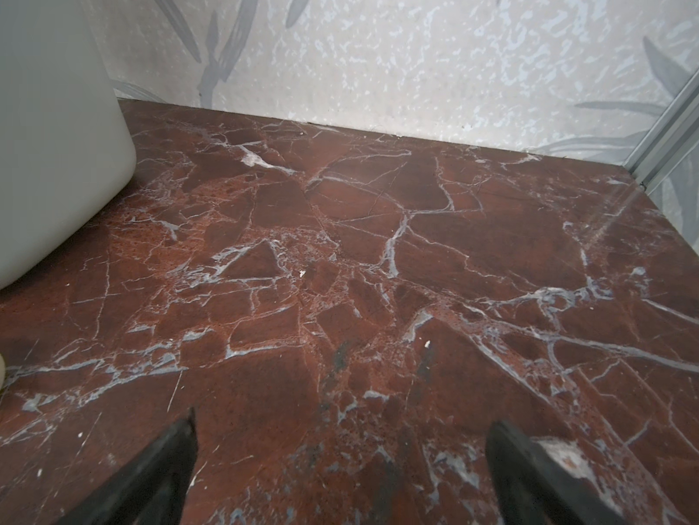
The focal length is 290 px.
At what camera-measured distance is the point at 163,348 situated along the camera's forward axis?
0.180m

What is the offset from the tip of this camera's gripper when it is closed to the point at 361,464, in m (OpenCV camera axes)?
(0.011, 0.045, 0.057)

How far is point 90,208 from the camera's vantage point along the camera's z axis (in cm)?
22.8

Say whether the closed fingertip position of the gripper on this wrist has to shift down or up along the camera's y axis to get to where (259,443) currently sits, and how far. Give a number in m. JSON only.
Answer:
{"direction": "down", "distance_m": 0.037}

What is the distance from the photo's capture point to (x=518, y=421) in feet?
0.562

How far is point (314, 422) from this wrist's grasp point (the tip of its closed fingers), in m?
0.075

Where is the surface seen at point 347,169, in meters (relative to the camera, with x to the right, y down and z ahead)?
(-0.003, -0.094, 0.325)

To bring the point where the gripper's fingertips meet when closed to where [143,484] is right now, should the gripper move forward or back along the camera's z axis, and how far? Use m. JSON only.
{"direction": "back", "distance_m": 0.026}

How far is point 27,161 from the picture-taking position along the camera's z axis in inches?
7.11

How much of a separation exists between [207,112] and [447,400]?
1.372ft

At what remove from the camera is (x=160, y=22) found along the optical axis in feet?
1.227

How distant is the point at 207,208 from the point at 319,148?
0.488ft

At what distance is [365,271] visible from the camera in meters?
0.234

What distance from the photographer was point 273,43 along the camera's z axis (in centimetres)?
37.5

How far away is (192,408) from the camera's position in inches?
6.28

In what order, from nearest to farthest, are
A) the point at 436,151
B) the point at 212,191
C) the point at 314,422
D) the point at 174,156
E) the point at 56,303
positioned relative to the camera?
the point at 314,422 < the point at 56,303 < the point at 212,191 < the point at 174,156 < the point at 436,151

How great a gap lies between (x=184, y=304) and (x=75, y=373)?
6.6cm

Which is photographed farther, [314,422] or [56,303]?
[56,303]

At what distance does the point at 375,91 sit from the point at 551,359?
13.70 inches

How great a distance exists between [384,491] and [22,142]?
0.283 meters

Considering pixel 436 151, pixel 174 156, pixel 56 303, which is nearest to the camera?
pixel 56 303

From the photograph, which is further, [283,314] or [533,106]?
[533,106]

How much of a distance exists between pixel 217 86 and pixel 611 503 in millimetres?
541

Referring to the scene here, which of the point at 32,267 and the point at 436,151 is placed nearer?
the point at 32,267

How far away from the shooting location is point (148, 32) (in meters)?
0.384

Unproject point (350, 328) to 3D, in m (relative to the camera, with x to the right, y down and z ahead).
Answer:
(0.000, 0.042, 0.200)

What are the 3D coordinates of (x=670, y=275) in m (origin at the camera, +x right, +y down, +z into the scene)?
(0.270, 0.010, 0.260)
